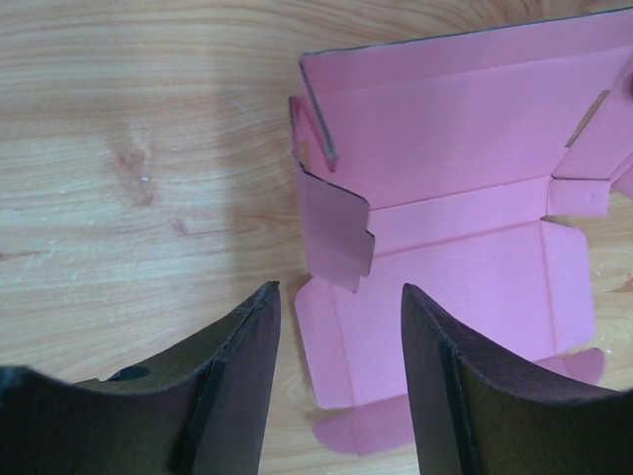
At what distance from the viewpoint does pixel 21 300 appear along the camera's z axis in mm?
198

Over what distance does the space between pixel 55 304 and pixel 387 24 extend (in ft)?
0.660

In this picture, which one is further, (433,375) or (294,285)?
(294,285)

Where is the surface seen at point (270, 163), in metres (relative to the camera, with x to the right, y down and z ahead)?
(-0.021, -0.035, 0.204)

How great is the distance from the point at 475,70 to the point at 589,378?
0.212m

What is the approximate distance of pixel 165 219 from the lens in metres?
0.201

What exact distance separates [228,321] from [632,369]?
0.273m

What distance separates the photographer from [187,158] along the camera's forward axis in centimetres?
19.9

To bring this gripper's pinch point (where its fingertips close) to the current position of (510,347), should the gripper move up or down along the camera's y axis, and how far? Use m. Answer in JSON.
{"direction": "down", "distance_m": 0.043}

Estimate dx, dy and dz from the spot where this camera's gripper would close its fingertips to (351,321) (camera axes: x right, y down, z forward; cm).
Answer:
(1.0, 2.5, 7.2)

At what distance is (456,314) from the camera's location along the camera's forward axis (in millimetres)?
225

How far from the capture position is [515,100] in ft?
0.498

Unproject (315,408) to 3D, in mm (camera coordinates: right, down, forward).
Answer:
(-1, 91, 227)

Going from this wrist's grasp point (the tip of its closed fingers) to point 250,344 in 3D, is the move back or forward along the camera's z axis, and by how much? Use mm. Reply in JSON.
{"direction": "back", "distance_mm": 49}

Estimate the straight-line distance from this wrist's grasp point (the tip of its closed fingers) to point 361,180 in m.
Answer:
0.060

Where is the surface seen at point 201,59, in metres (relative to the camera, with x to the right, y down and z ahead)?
(-0.051, -0.079, 0.193)

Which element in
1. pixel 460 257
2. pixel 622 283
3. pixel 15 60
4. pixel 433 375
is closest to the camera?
pixel 433 375

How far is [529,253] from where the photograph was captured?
22.4cm

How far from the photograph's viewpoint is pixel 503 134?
0.563 ft

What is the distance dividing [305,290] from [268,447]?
0.290 feet

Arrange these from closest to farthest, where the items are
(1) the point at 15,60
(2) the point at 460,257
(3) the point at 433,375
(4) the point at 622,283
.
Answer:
(3) the point at 433,375, (1) the point at 15,60, (2) the point at 460,257, (4) the point at 622,283

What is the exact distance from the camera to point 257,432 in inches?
4.37

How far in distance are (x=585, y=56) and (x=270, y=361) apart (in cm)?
14.3

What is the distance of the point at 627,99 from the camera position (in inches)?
6.08

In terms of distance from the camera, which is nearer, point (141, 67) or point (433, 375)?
point (433, 375)

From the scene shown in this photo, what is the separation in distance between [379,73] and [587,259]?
183 mm

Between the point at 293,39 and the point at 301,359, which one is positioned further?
the point at 301,359
